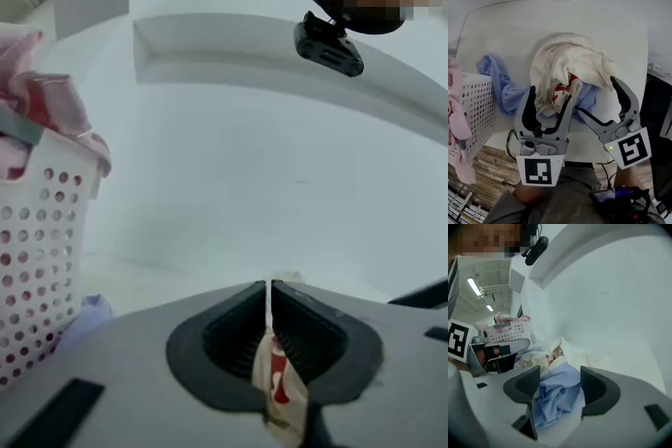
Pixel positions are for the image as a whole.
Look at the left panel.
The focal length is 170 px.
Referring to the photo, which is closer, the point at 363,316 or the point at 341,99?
the point at 363,316

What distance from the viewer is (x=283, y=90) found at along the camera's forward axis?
41.0cm

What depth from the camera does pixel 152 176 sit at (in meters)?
0.47

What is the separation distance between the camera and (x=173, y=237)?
1.526ft

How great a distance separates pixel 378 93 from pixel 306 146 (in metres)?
0.42

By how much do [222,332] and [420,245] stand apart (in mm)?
736

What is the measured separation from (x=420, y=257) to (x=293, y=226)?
52.3 cm

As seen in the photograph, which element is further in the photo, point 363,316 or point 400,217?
point 400,217

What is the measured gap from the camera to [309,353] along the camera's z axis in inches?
2.88

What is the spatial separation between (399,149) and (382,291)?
50.4 cm

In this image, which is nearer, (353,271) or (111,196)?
(353,271)

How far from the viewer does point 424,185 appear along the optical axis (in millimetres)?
362

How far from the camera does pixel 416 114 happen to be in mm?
338

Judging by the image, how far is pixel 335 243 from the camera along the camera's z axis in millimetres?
411

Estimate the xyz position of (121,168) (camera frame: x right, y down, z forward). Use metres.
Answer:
(-0.313, -0.155, 0.488)

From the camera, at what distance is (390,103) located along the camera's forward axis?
14.13 inches

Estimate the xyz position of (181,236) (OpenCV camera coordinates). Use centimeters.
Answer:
(-10.9, 3.2, 46.1)
